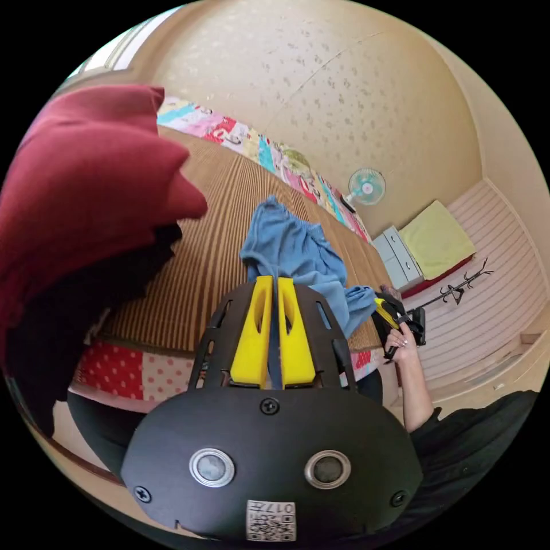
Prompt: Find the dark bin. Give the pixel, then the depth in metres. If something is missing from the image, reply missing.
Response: missing

Prompt: How far back from the lens is point x=396, y=277? In metres, please. Number only.
Response: 1.948

Prompt: Do you have the striped mat in sight? Return a boolean.
Response: true

Prompt: Locate the fan and estimate the distance from the camera (metres). If something is missing from the image, reply missing.
Response: x=366, y=187, 1.346 metres

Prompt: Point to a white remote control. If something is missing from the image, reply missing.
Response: missing

